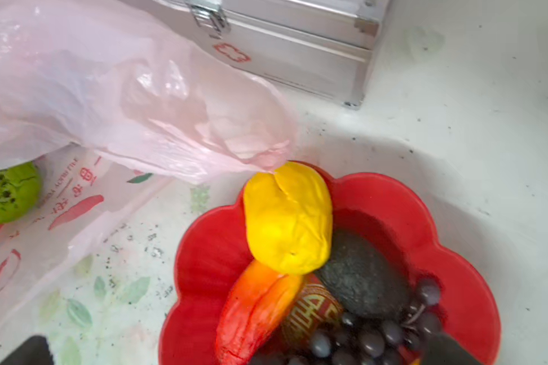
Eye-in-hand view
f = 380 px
Is the TCP nearer the yellow fruit or the avocado seen at (358, 276)?
The yellow fruit.

